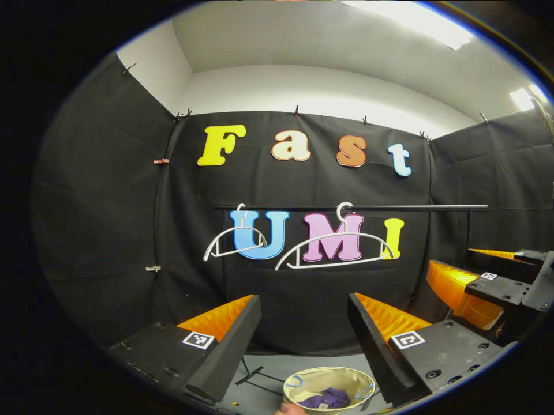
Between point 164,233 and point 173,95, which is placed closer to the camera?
point 164,233

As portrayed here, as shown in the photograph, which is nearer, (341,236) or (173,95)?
(341,236)

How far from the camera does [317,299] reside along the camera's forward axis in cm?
98.6

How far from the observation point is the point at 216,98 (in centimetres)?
145.1

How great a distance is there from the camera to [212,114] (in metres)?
1.103

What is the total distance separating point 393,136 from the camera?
1090 millimetres

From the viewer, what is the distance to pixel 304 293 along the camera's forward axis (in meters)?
0.992

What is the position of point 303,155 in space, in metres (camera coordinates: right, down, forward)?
(0.154, -0.366, 1.084)

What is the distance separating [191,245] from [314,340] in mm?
1090

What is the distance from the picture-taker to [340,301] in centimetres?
98.2

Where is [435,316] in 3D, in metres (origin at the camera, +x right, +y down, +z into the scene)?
(1.083, 0.902, 0.703)

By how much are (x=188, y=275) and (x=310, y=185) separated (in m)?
1.001

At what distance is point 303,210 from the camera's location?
0.567 m

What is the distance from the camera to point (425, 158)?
3.430 ft

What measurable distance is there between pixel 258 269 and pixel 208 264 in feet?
1.023

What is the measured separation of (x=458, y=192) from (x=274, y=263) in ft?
4.257

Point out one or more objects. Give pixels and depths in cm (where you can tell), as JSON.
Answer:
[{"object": "rail", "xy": [397, 207], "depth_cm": 41.8}, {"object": "laundry hamper", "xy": [298, 385]}]
